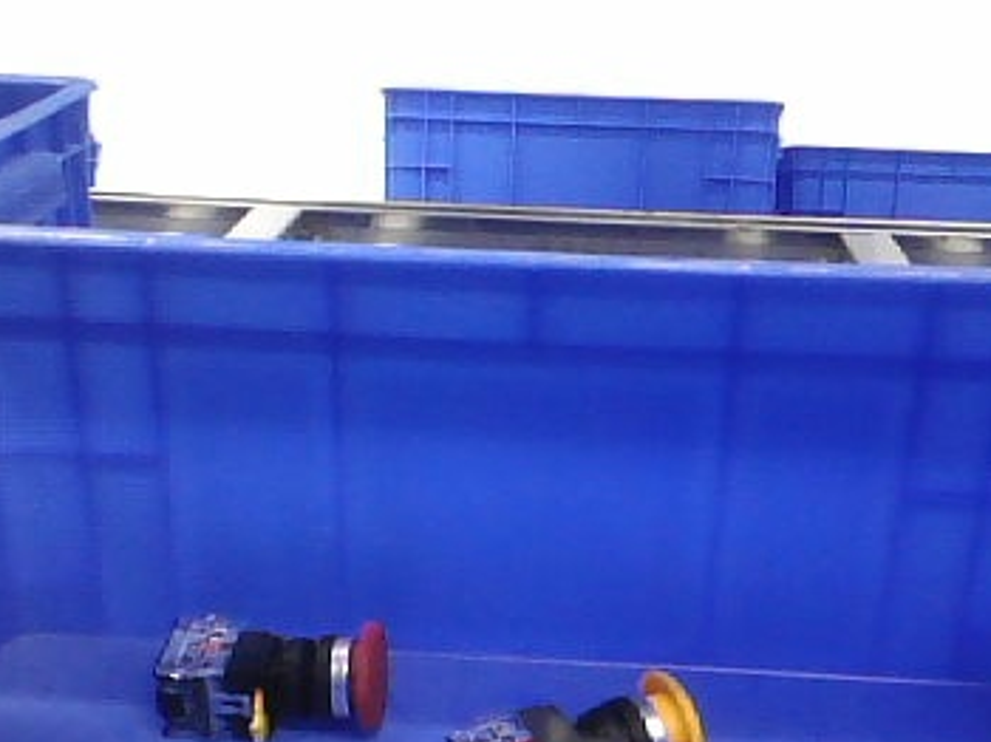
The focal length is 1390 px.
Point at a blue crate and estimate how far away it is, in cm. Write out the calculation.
Location: (460, 148)
Edges: (390, 144), (775, 158)
Size in the image = √((775 − 390)² + (158 − 144)²) = 385 px
Real size ≈ 41.3 cm
Distance from the camera = focal length × real size / size in the image = 1390 × 41.3 / 385 = 149.1 cm
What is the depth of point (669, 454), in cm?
49.8
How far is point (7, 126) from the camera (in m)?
0.677
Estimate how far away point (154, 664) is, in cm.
48.0
